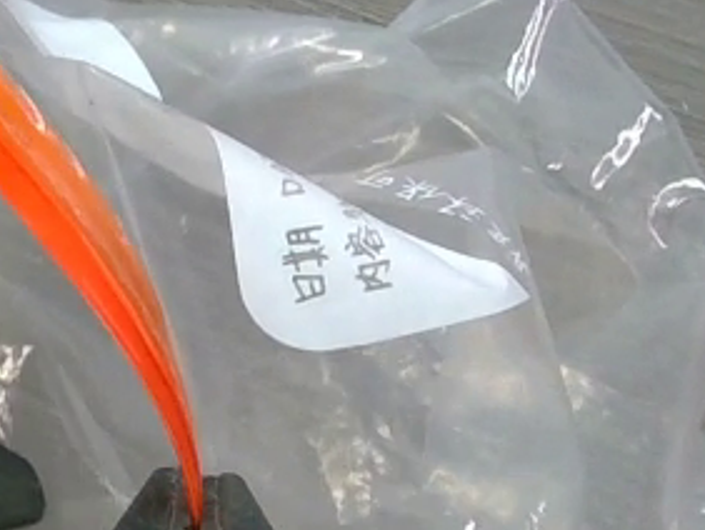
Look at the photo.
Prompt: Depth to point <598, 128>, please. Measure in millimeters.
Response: 388 millimeters

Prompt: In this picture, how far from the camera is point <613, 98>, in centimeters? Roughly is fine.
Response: 40 centimeters

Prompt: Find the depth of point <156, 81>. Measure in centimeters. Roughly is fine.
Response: 39 centimeters

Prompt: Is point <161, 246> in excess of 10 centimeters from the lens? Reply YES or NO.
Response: YES

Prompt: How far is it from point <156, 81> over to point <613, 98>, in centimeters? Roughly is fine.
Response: 17 centimeters

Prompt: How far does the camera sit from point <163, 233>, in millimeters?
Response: 352 millimeters

